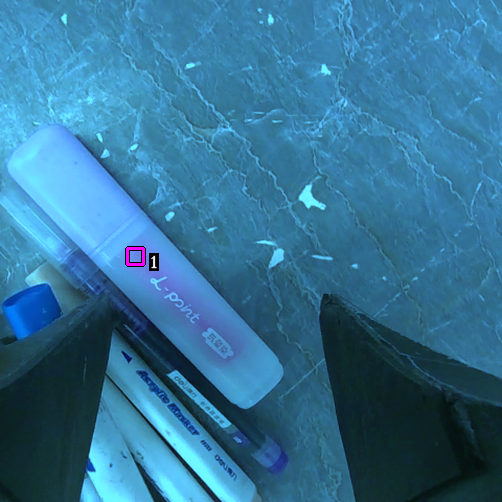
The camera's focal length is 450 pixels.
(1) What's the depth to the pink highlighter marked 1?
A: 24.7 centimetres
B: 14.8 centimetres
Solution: B
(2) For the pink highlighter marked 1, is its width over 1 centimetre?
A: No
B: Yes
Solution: B
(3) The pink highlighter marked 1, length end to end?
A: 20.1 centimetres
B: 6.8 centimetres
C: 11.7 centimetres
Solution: C
